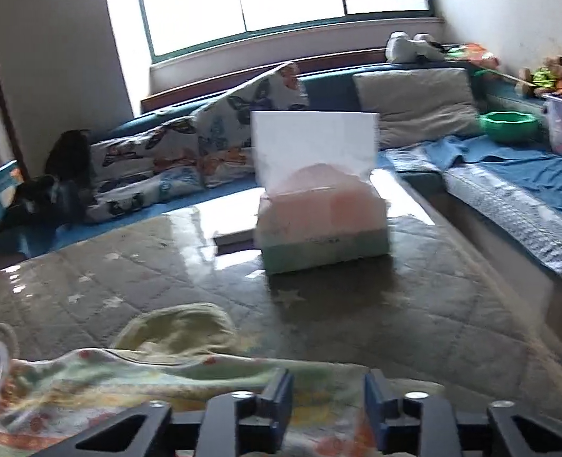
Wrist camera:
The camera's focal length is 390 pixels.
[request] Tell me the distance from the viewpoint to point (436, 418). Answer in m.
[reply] Looks like 0.075 m.
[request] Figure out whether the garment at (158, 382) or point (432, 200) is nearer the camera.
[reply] The garment at (158, 382), by the look of it.
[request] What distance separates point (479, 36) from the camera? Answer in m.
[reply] Roughly 2.044 m.
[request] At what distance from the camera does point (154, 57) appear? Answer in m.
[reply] The depth is 2.554 m.
